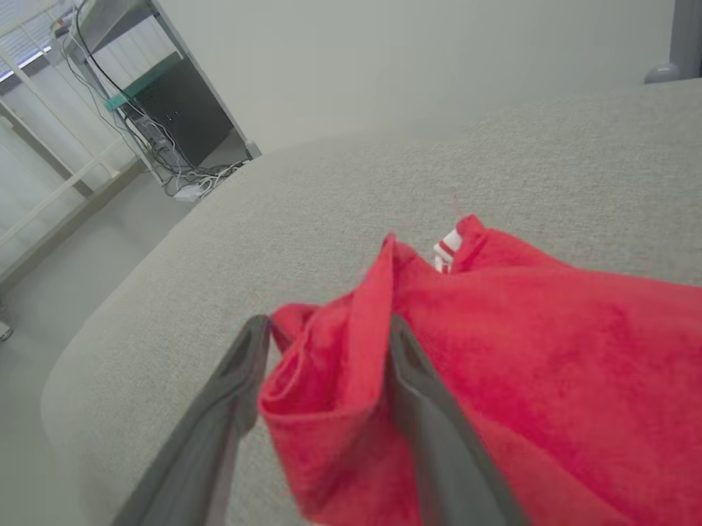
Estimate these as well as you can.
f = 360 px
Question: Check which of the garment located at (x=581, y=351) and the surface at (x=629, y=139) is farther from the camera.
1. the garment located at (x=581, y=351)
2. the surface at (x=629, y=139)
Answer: 2

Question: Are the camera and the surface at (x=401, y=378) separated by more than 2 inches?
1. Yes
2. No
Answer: 1

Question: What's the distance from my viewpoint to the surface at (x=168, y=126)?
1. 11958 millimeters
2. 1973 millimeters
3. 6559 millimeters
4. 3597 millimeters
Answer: 2

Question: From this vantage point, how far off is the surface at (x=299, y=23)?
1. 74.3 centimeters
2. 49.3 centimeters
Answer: 1

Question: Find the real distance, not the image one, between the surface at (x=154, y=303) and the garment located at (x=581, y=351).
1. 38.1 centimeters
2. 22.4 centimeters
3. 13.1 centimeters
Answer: 1

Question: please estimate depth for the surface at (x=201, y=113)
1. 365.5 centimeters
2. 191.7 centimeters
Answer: 2

